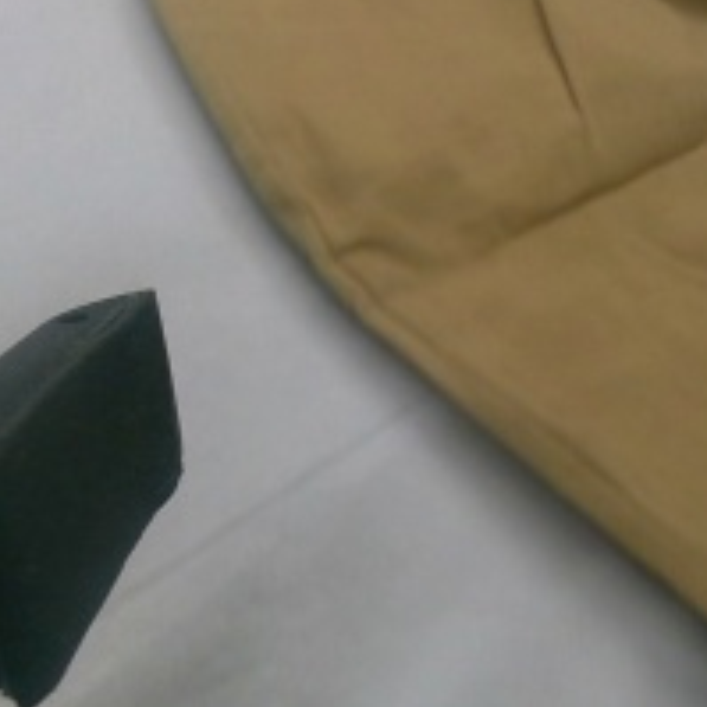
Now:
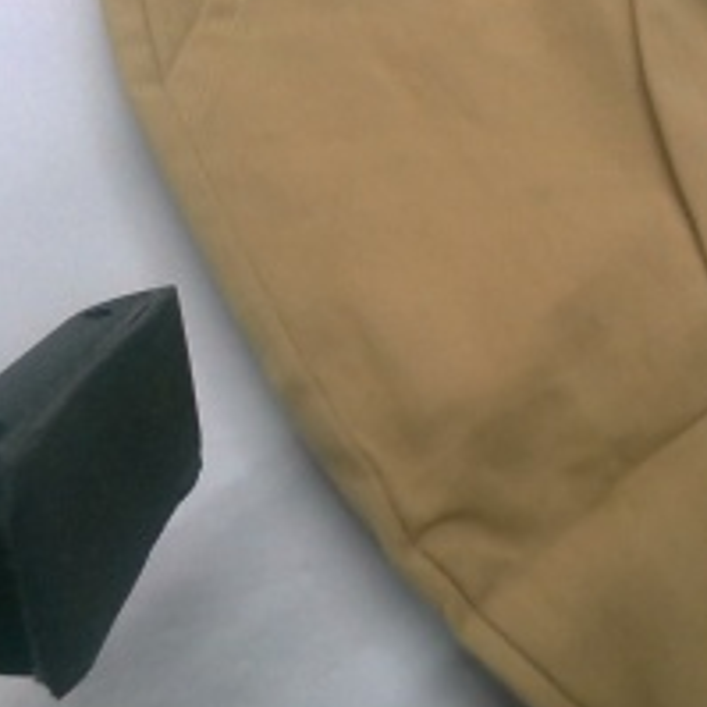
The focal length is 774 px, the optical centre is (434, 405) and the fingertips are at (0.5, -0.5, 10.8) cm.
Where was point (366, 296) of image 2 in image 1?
[311, 107]
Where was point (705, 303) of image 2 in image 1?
[570, 122]
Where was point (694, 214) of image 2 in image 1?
[566, 67]
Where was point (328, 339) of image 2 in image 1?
[282, 130]
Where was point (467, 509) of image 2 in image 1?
[377, 239]
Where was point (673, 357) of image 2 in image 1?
[543, 155]
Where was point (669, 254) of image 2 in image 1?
[544, 90]
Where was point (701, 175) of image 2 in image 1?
[573, 43]
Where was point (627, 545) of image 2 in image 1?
[506, 288]
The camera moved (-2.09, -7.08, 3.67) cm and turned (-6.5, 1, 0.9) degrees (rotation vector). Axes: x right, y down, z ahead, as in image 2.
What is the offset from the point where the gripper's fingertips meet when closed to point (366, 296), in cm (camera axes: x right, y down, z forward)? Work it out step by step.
Same point in image 1: (311, 107)
Lens distortion: small
Corrected for the turn = (311, 107) rotated by (6.5, -1, -0.9) degrees = (285, 2)
Parallax in y = 2 − 296 = -294 px
Pixels from centre = 2 − 405 = -403 px
Depth = (focal length × move down − pixels from centre × move ahead) ÷ parallax = (774 × (-7.08) − (-403) × 3.67) ÷ (-294) = (-5479.92 − (-1479.01)) ÷ (-294) = -4000.91 ÷ (-294) = 13.6 cm
Right of the camera = (x − centre x) × depth ÷ focal length = (366 − 434) × 13.6 ÷ 774 = -1.2 cm
Down from the camera = (y − centre y) × depth ÷ focal length = (296 − 405) × 13.6 ÷ 774 = -1.9 cm
From the fingertips = (right, down, depth) − fingertips = (-1.2, -1.9, 13.6) − (0.5, -0.5, 10.8) = (-1.7, -1.4, 2.8) cm
Would the fingertips close on that exact spot? no
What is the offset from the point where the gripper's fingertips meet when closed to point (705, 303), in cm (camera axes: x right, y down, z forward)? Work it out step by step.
Same point in image 1: (570, 122)
Lens distortion: small
Corrected for the turn = (570, 122) rotated by (6.5, -1, -0.9) degrees = (557, 17)
Parallax in y = 17 − 303 = -286 px
Pixels from centre = 17 − 405 = -388 px
Depth = (focal length × move down − pixels from centre × move ahead) ÷ parallax = (774 × (-7.08) − (-388) × 3.67) ÷ (-286) = (-5479.92 − (-1423.96)) ÷ (-286) = -4055.96 ÷ (-286) = 14.2 cm
Right of the camera = (x − centre x) × depth ÷ focal length = (705 − 434) × 14.2 ÷ 774 = 5.0 cm
Down from the camera = (y − centre y) × depth ÷ focal length = (303 − 405) × 14.2 ÷ 774 = -1.9 cm
From the fingertips = (right, down, depth) − fingertips = (5.0, -1.9, 14.2) − (0.5, -0.5, 10.8) = (4.5, -1.4, 3.4) cm
Would the fingertips close on that exact spot? no
